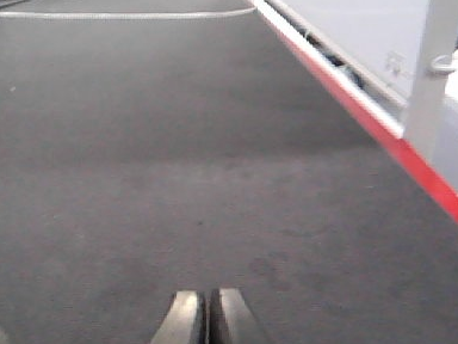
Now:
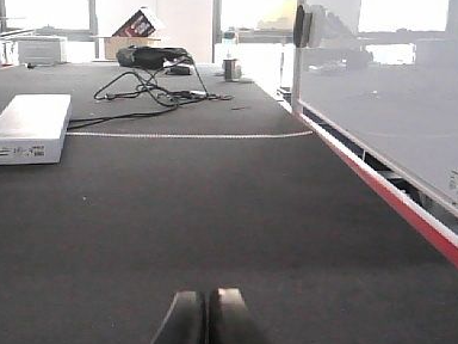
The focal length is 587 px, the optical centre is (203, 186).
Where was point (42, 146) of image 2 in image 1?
out of view
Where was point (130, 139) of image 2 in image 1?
[61, 19]
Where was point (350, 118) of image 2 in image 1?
out of view
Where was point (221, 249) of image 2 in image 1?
[157, 139]
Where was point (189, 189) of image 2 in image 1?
[124, 75]
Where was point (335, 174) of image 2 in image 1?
[275, 56]
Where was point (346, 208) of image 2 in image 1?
[284, 92]
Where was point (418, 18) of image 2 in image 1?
out of view
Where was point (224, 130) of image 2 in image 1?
[162, 8]
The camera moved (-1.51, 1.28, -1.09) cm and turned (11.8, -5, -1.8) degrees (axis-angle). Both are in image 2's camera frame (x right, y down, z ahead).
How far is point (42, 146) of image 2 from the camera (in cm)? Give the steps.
Match in image 1: out of view, so can't triangulate
Estimated depth ≈ 106.3 cm
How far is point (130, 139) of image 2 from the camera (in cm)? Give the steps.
Match in image 1: (61, 19)
Lens distortion: small
Corrected for the turn = (61, 19) rotated by (-11.8, 5, 1.8) degrees = (122, 142)
Disparity in x = 122 - 130 = -8 px, too small to triangulate
Estimated depth ≈ 130.3 cm
